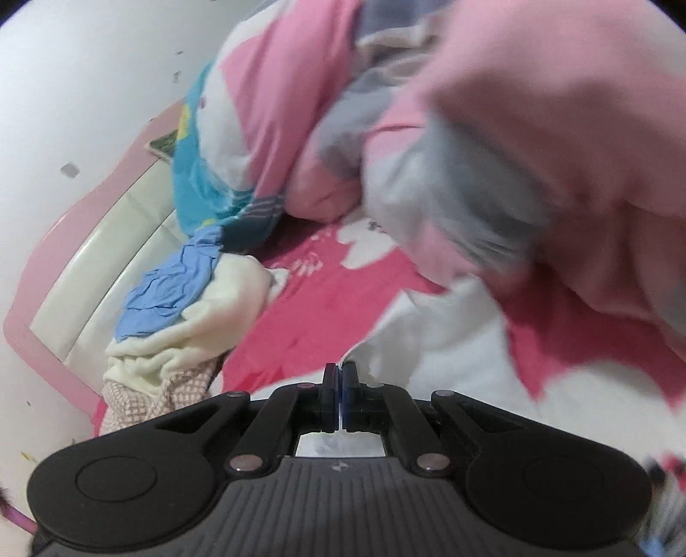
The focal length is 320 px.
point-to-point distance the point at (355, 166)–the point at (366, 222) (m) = 0.084
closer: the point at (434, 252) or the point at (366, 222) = point at (434, 252)
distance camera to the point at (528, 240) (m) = 0.143
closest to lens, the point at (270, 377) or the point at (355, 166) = point at (270, 377)
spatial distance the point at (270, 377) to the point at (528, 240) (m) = 0.296
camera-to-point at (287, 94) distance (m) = 0.353
